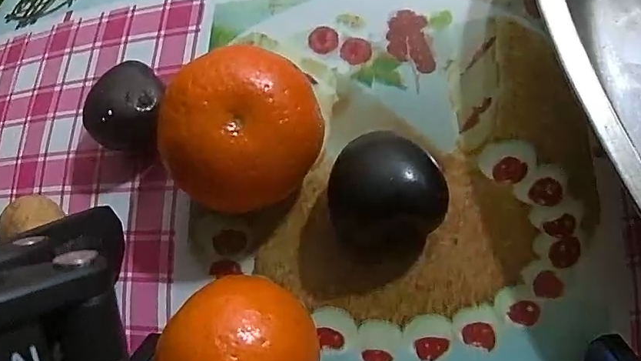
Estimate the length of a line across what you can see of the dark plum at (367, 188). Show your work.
True size ≈ 2.7 cm
Edge pixels: (333, 164), (430, 233)
Size in the image = √((430 − 333)² + (233 − 164)²) = 119 px
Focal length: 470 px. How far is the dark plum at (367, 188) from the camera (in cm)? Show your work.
Distance from the camera = focal length × true size / size in the image = 470 × 2.7 / 119 = 10.7 cm
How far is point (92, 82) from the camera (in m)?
0.134
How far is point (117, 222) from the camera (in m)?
0.116
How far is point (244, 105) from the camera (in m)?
0.095
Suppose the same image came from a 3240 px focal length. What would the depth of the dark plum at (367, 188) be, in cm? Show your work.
Distance from the camera = focal length × true size / size in the image = 3240 × 2.7 / 119 = 73.5 cm
